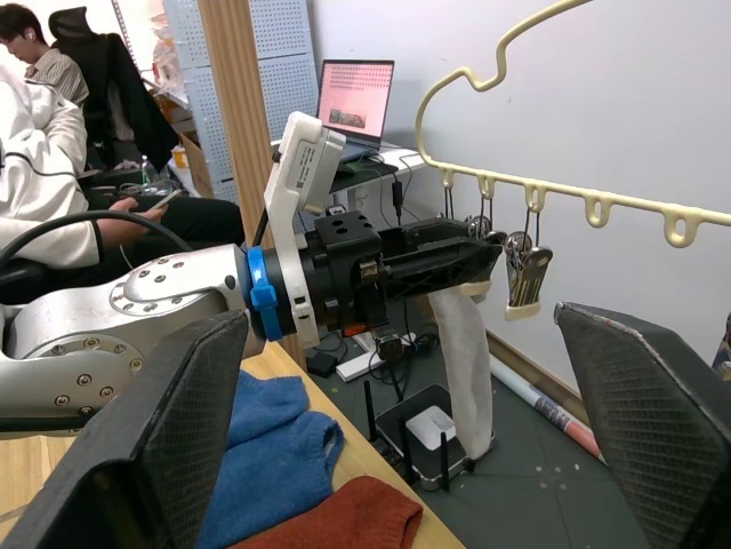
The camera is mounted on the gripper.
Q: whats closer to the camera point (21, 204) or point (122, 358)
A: point (122, 358)
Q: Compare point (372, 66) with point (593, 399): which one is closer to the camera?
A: point (593, 399)
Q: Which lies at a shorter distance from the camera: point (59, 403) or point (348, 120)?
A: point (59, 403)
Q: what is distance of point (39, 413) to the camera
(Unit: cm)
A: 19.6 centimeters
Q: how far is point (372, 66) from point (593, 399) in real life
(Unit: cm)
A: 128.1 centimeters
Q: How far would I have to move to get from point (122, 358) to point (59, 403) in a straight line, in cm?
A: 3.3 centimeters
